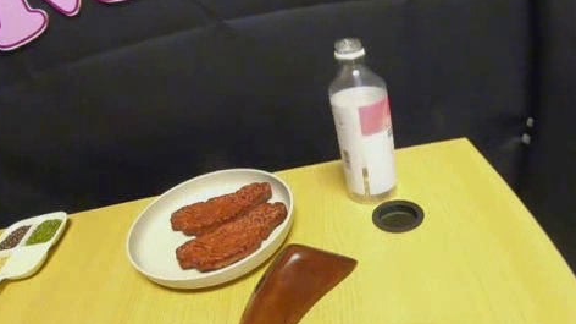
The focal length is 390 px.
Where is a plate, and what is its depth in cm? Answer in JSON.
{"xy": [156, 237], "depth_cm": 48.1}
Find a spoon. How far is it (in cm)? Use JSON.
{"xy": [292, 290], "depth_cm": 15.4}
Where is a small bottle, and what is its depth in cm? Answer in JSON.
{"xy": [358, 91], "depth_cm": 34.3}
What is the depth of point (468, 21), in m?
0.478
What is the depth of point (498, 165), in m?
0.632
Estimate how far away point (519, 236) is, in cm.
29.7
